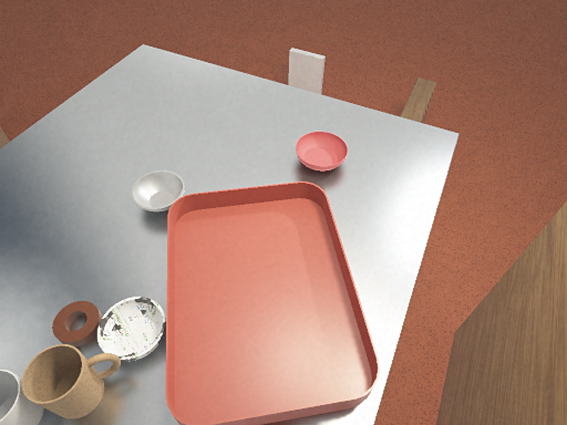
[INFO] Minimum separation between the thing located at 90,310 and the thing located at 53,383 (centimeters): 3.5 centimetres
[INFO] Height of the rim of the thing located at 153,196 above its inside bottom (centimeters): 3.1 centimetres
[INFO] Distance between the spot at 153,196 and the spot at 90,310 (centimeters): 24.9 centimetres
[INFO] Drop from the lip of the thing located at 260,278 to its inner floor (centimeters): 4.4 centimetres
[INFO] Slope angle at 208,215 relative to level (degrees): 1 degree
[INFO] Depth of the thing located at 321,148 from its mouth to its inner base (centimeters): 2.8 centimetres
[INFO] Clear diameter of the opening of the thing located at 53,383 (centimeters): 6.6 centimetres
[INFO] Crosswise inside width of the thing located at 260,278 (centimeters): 28.0 centimetres
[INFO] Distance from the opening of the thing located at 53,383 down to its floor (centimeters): 7.9 centimetres
